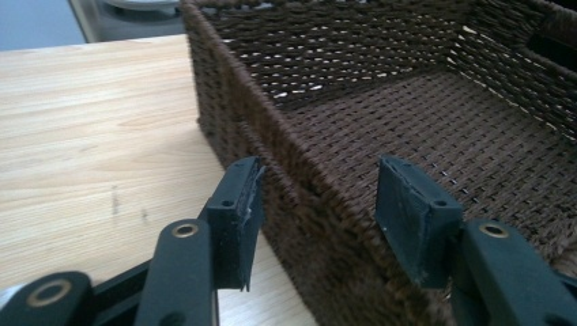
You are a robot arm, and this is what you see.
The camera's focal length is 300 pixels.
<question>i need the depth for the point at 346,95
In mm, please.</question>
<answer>Its depth is about 350 mm.</answer>
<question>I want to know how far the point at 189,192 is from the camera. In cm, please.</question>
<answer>Around 25.2 cm.</answer>
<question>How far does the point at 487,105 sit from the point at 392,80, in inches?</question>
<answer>It comes to 4.9 in.</answer>
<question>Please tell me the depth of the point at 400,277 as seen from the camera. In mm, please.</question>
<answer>Approximately 87 mm.</answer>
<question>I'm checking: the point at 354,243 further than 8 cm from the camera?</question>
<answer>yes</answer>
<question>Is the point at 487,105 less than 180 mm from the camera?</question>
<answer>no</answer>
